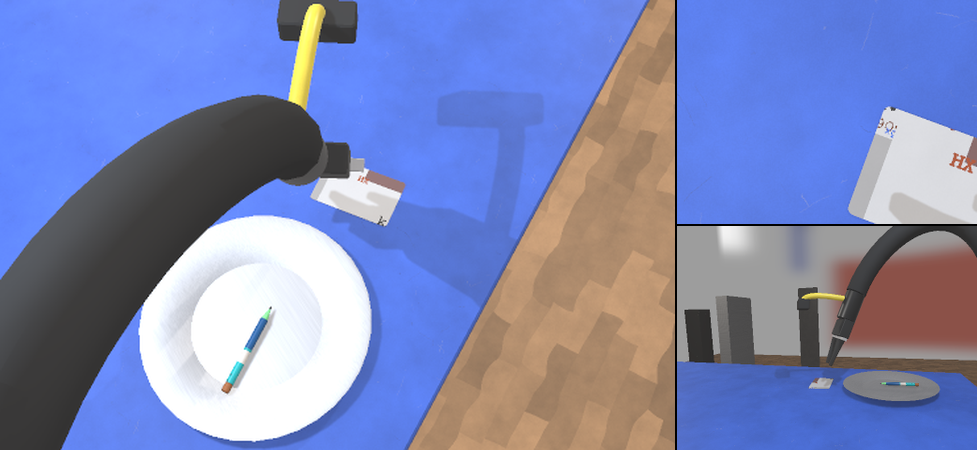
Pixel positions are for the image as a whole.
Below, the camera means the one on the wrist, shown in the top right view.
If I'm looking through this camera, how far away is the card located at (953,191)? 18.7 cm.
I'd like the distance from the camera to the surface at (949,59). 18.6 cm.
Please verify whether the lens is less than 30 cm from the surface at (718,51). Yes.
